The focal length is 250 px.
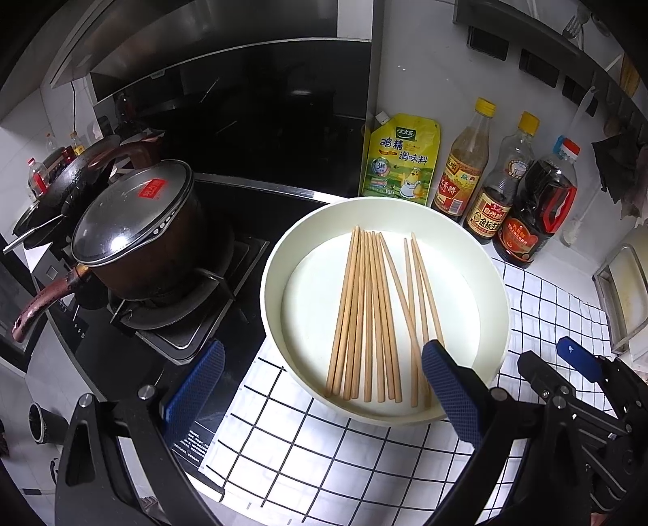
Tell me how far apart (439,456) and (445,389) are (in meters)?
0.224

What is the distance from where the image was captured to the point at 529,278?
329mm

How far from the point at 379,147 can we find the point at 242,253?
299 mm

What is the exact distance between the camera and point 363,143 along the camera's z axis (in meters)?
0.351

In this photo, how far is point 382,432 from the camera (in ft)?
0.751

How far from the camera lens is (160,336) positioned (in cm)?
28.5

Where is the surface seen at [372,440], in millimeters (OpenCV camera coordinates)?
(54, 185, 224)

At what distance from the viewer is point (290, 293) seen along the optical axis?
1.015 feet

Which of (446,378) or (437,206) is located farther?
(437,206)

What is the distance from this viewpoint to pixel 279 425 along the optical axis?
23.4 cm

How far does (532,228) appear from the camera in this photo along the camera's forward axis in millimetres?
300

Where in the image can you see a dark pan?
[77, 173]

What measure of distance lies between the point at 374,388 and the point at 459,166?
338 millimetres

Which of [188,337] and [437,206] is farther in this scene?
[437,206]

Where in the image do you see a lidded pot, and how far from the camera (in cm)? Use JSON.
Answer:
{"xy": [137, 230], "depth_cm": 19.5}

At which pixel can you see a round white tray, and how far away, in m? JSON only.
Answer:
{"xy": [496, 291], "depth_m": 0.261}

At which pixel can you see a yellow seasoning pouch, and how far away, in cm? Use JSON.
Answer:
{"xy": [401, 157], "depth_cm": 39.9}

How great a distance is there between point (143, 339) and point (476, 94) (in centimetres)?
64.1

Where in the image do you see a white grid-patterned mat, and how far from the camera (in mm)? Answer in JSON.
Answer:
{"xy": [324, 457], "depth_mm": 212}

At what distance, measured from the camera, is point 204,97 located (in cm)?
37.5

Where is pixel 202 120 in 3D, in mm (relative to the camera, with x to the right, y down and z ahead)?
(-264, -330, 420)

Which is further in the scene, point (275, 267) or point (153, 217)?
point (275, 267)
